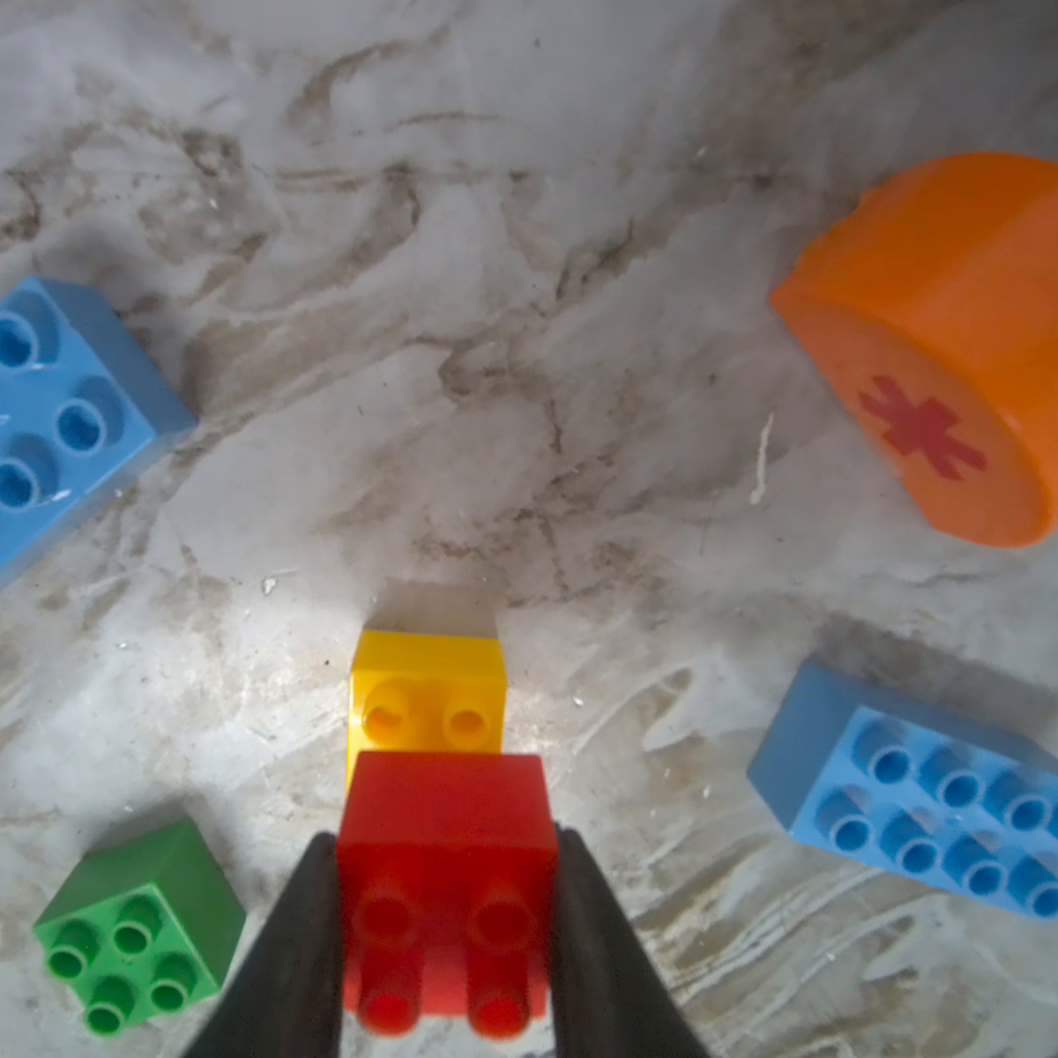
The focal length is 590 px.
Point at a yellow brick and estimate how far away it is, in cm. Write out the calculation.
Pixel: (429, 685)
Edge pixels: (351, 707), (503, 715)
Size in the image = sqrt((503 - 351)**2 + (715 - 707)**2) = 152 px
Real size ~ 3.1 cm
Depth = focal length * real size / size in the image = 590 * 3.1 / 152 = 12.0 cm
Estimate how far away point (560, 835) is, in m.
0.090
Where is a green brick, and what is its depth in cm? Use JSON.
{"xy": [141, 923], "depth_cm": 12.8}
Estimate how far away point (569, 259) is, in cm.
11.8
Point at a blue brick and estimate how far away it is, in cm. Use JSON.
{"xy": [41, 413], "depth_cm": 10.5}
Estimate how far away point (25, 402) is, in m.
0.104
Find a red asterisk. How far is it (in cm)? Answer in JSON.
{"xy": [923, 420], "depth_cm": 10.6}
